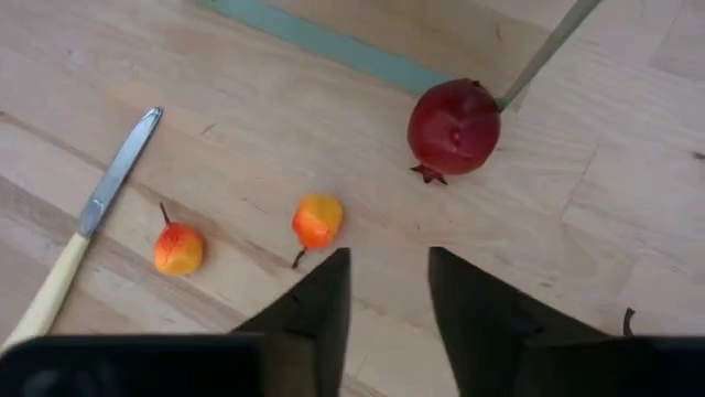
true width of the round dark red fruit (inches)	1.7
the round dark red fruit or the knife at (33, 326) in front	round dark red fruit
